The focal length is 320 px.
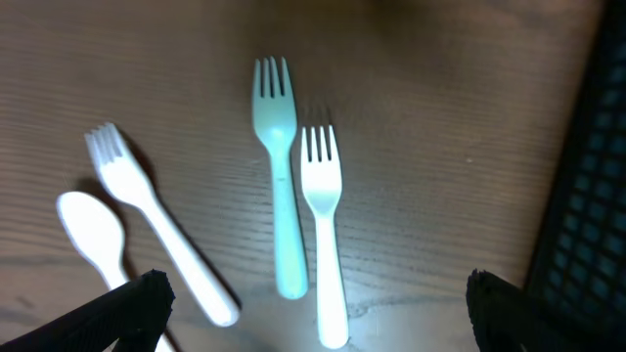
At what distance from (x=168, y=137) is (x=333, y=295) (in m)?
0.154

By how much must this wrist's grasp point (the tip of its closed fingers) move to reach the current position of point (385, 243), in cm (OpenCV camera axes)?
(4.9, 1.2, 12.3)

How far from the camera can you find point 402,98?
7.76 inches

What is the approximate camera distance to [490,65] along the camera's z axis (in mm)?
192

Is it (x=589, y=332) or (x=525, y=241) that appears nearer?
(x=589, y=332)

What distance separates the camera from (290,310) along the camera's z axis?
9.07 inches

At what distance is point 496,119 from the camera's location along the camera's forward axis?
0.200m

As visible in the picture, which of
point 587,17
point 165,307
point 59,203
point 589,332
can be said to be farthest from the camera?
point 59,203

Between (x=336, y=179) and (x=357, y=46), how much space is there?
0.269 feet

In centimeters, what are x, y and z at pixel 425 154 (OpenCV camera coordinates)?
(7.1, -1.4, 20.5)

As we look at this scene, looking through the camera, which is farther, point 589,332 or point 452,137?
point 452,137

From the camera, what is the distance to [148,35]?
19.0 centimetres

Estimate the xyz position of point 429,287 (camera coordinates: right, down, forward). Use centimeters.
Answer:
(8.1, 7.9, 22.6)

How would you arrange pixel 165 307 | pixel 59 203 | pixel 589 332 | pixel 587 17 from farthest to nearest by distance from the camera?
pixel 59 203
pixel 587 17
pixel 165 307
pixel 589 332

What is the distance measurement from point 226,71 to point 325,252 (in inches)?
5.24

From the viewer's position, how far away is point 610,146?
168 millimetres

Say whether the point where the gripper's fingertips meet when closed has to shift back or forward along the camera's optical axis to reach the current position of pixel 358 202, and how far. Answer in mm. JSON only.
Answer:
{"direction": "forward", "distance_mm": 117}

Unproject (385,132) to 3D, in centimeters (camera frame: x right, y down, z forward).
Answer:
(4.4, -2.8, 20.2)

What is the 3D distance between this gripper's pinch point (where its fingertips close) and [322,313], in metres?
0.148

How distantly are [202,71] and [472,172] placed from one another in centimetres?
18.3

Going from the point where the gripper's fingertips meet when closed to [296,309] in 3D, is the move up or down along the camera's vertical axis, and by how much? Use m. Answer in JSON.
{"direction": "down", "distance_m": 0.063}

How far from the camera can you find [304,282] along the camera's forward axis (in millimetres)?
222

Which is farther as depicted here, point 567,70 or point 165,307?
point 567,70

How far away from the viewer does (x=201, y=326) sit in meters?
0.234

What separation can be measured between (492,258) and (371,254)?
0.085 metres

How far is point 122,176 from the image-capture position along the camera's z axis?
0.202m

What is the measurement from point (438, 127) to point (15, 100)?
268mm
